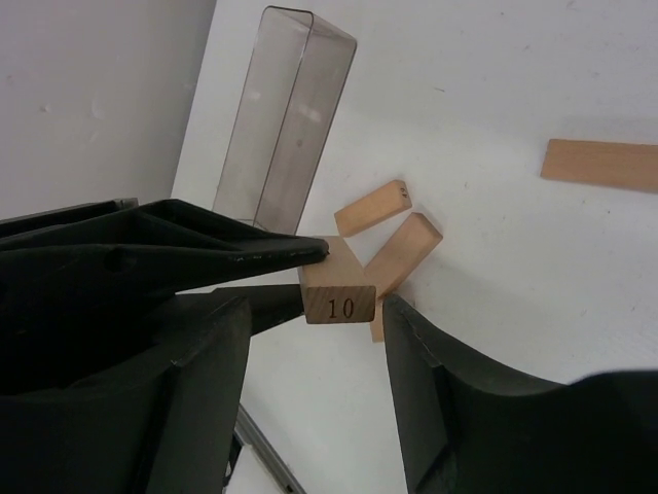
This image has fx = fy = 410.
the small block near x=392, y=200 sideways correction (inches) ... 2.3 right
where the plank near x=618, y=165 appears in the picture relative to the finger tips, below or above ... above
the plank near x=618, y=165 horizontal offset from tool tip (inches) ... 6.8 right
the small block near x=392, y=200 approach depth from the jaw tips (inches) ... 6.7
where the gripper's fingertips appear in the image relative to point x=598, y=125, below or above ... below
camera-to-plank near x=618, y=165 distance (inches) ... 9.1
